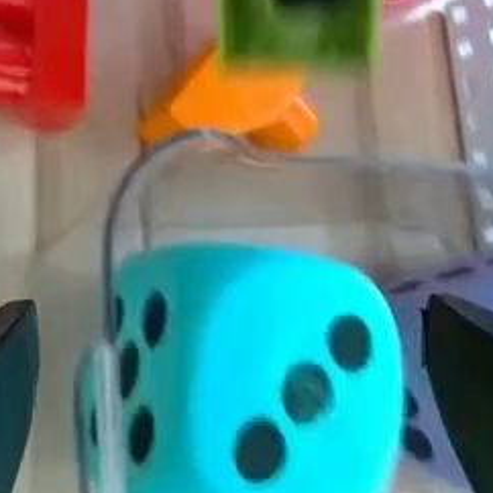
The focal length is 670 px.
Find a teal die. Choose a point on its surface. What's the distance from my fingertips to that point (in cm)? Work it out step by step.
Where the fingertips would meet: at (250, 336), depth ≈ 10.9 cm
Teal die: at (261, 367), depth ≈ 18.5 cm
Forward = object depth − fingertip depth = 18.5 − 10.9 = 7.6 cm
Right of the fingertips ≈ 1.1 cm
Down from the fingertips ≈ 2.2 cm
Straight-line distance = √(forward² + right² + down²) = √(7.6² + 1.1² + 2.2²) = 8.0 cm
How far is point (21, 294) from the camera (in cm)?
24.0
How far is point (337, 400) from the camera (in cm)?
19.6
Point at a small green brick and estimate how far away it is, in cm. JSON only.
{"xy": [312, 35], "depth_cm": 13.6}
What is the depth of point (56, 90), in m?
0.224
